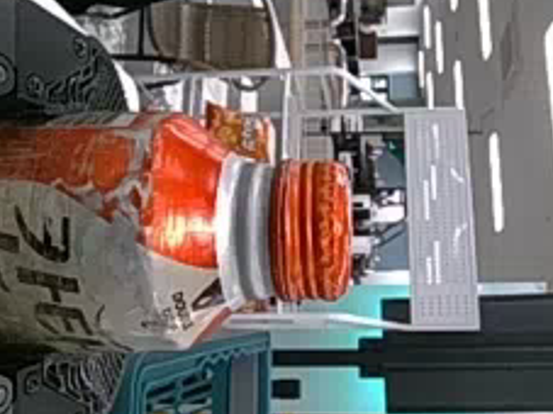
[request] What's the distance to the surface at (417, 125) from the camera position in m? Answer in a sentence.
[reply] The depth of the surface at (417, 125) is 1.65 metres.
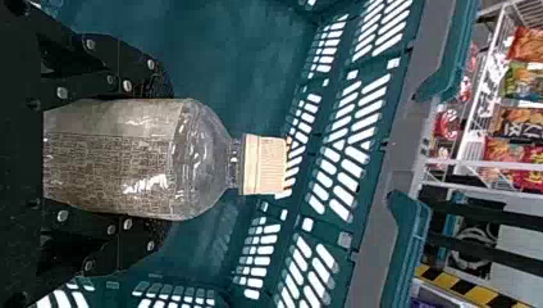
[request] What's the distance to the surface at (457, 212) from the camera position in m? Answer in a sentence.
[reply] The depth of the surface at (457, 212) is 1.12 metres.
